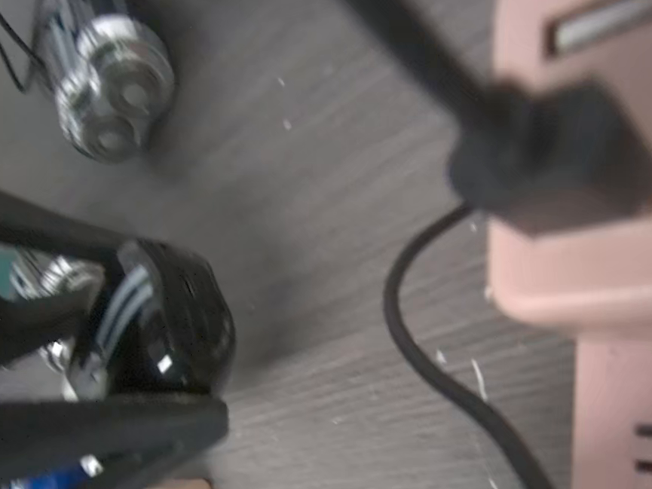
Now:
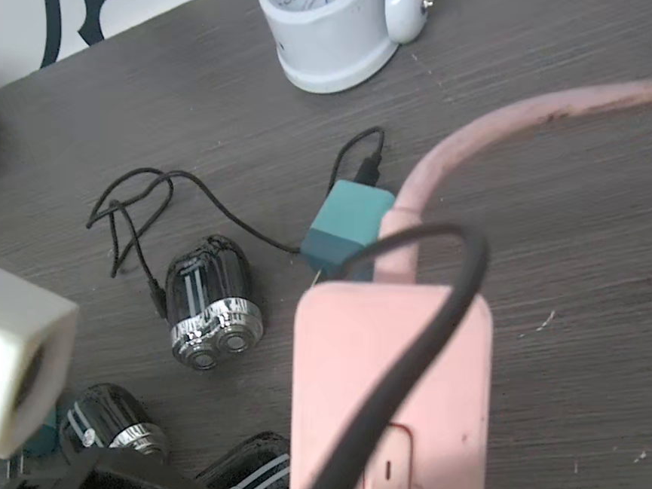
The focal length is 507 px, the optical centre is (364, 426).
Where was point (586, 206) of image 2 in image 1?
out of view
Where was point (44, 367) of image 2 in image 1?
moved
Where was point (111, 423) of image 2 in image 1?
[39, 262]
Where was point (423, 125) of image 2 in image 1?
out of view
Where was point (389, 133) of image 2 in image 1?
out of view
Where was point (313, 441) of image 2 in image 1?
moved
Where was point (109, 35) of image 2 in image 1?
out of view
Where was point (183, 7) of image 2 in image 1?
out of view
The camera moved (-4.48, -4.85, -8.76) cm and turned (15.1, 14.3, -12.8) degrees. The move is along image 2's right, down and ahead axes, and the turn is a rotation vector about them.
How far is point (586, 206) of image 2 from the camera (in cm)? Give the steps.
Same point in image 1: out of view, so can't triangulate
Estimated depth ≈ 25.0 cm
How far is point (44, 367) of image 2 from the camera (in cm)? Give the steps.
Same point in image 1: it moved, so can't triangulate
Estimated depth ≈ 11.2 cm
